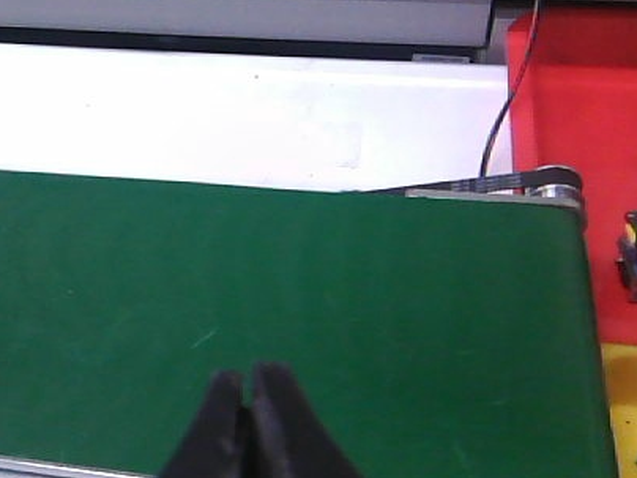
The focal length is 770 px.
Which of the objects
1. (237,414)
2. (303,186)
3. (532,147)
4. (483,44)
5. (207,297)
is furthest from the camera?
(483,44)

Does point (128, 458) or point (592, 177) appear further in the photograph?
point (592, 177)

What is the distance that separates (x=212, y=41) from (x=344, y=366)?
330 mm

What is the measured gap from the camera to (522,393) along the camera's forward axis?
30.2cm

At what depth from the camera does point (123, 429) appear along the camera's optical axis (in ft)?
0.960

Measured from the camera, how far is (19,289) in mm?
336

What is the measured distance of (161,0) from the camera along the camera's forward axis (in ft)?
1.755

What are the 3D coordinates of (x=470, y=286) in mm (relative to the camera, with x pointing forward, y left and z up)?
(334, -63, -20)

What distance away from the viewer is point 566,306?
1.070 feet

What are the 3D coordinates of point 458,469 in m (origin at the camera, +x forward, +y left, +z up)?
(0.283, -0.048, -0.081)

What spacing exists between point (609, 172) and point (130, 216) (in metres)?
0.276

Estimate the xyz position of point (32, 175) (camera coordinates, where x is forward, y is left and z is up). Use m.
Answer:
(0.381, 0.144, 0.032)

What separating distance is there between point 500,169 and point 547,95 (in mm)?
79

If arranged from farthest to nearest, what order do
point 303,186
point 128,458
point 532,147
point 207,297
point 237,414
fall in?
point 303,186, point 532,147, point 207,297, point 128,458, point 237,414

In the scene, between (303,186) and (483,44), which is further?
(483,44)

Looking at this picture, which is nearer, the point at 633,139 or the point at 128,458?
the point at 128,458

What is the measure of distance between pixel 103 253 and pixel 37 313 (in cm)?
4.0

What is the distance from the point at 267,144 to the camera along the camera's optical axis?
19.53 inches

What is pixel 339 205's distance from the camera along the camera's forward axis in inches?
14.34

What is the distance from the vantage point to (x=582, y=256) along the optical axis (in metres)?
0.346

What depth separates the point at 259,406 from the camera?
0.324ft

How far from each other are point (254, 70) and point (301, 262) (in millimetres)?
242

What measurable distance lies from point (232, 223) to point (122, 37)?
27.5cm
